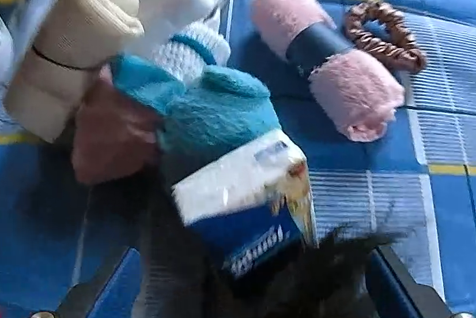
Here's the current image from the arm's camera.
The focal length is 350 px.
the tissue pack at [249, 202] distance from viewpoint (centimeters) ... 12.5
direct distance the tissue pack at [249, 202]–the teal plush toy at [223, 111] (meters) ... 0.045
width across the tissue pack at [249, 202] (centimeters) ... 4.6
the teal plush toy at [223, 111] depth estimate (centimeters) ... 15.1
